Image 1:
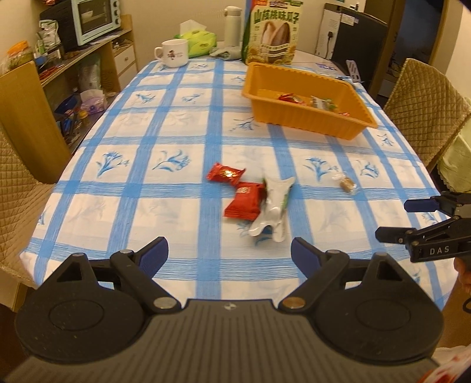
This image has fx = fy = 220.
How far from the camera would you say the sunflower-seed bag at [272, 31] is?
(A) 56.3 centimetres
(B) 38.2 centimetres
(A)
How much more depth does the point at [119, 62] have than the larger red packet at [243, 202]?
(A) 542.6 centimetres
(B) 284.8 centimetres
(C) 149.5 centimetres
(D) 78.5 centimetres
(D)
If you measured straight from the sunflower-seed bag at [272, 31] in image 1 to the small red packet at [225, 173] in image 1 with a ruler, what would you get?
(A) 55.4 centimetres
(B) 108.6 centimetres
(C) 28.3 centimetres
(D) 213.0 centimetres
(A)
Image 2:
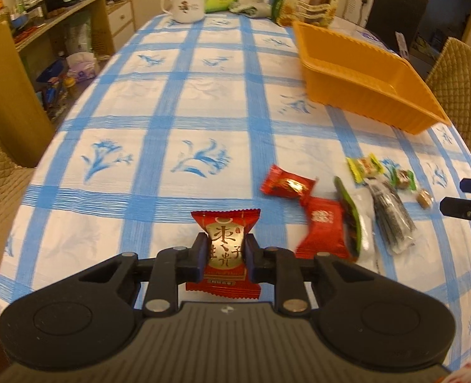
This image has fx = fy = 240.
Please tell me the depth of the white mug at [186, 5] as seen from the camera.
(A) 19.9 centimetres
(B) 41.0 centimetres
(B)
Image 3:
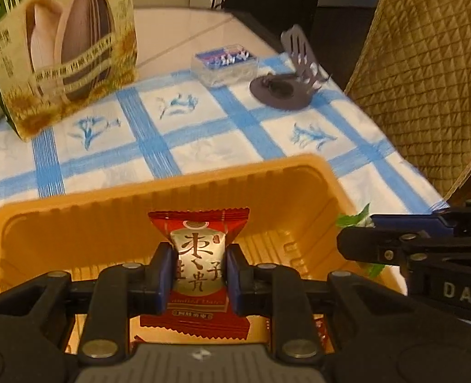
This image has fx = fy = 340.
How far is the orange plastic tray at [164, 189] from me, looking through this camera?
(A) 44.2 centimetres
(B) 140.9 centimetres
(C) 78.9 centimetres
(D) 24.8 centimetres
(D)
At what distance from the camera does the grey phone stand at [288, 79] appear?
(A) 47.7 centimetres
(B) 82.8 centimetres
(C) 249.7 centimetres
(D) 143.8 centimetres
(A)
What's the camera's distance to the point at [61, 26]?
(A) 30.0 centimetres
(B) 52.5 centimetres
(A)
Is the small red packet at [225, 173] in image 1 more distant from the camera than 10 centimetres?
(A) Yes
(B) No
(A)
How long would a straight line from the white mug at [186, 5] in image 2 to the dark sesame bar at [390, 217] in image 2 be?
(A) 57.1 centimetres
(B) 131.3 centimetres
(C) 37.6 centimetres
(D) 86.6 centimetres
(A)
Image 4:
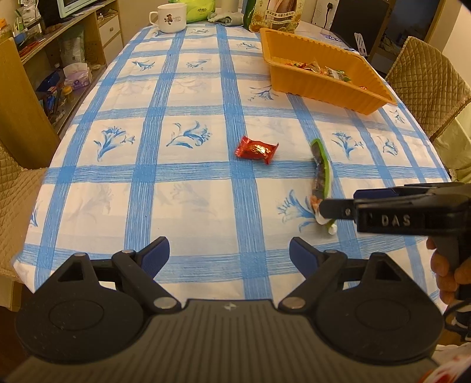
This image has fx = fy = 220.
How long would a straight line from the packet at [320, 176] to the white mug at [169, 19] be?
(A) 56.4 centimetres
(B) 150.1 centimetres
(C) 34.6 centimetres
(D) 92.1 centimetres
(A)
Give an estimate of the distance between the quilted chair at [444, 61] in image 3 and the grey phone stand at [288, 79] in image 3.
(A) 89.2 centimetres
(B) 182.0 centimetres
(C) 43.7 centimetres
(C)
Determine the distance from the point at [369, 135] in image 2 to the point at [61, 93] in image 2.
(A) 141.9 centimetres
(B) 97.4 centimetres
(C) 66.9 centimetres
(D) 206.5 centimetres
(B)
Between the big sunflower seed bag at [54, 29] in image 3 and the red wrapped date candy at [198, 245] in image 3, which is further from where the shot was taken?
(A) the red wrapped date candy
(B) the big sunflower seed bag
(B)
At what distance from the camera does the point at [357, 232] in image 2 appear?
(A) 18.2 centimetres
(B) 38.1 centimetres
(A)
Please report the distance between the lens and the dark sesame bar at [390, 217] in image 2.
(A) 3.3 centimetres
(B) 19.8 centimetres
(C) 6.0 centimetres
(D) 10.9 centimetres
(B)
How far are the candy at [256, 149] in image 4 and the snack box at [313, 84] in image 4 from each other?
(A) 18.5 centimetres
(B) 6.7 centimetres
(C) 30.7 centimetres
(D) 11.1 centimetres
(A)
